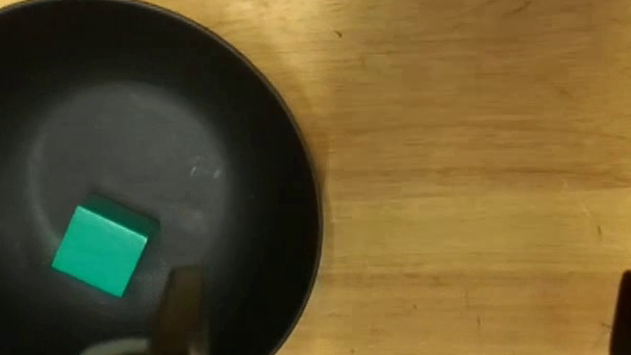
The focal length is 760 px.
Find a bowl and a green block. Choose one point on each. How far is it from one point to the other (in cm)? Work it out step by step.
Bowl: pixel (85, 99), depth ≈ 34.1 cm
Green block: pixel (108, 232), depth ≈ 33.1 cm
Gap in the image plane ≈ 6.0 cm
Depth gap = 34.1 - 33.1 = 1.0 cm
Straight-line distance = √(gap in the image plane² + depth gap²) = √(6.0² + 1.0²) = 6.1 cm
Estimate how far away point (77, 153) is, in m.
0.347
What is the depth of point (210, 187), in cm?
34.7
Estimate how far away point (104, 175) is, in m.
0.349
